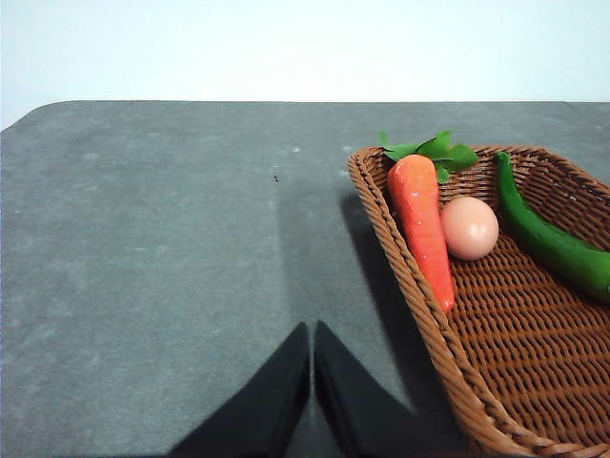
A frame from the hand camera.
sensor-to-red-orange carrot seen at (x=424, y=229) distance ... 32cm
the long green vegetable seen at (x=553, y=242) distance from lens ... 32cm
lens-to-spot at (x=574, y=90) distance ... 76cm
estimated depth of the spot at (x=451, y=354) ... 19cm
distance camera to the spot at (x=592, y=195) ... 35cm
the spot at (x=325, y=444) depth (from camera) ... 22cm
